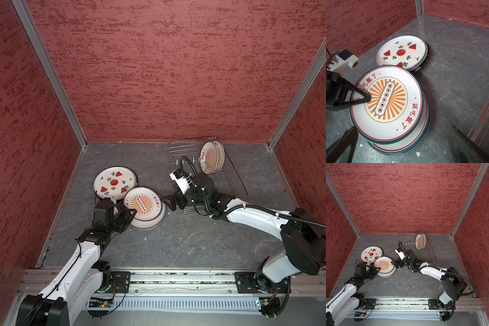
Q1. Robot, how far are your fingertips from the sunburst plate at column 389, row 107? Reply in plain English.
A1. Distance from the fingertips to the sunburst plate at column 389, row 107: 13.4 centimeters.

